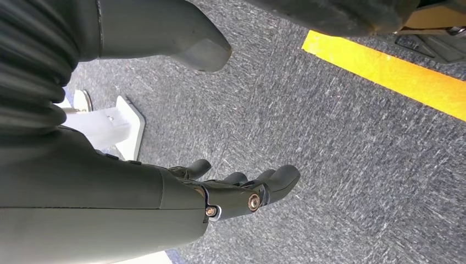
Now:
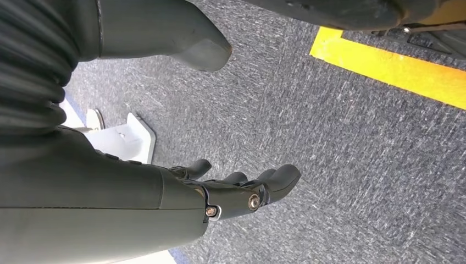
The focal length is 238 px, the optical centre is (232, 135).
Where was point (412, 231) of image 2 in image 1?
[386, 222]
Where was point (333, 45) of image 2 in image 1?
[325, 41]
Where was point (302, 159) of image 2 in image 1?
[288, 151]
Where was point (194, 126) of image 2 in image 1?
[184, 113]
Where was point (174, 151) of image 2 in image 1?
[163, 137]
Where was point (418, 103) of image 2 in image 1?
[400, 103]
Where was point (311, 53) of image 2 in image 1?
[303, 47]
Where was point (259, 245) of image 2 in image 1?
[242, 231]
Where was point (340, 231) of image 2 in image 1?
[320, 221]
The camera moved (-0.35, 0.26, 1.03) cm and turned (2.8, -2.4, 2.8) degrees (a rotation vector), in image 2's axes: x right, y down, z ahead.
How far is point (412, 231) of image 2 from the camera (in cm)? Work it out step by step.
In image 1: (386, 222)
Lens distortion: small
With the camera's turn undone = (386, 222) rotated by (-2.8, 2.4, -2.8) degrees = (408, 230)
Disparity in x = 408 - 412 = -4 px, too small to triangulate
Depth by eye ≈ 54.3 cm
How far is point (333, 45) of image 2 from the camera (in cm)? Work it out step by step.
In image 1: (325, 41)
Lens distortion: small
With the camera's turn undone = (325, 41) rotated by (-2.8, 2.4, -2.8) degrees = (330, 48)
Disparity in x = 330 - 333 = -3 px, too small to triangulate
Depth by eye ≈ 60.8 cm
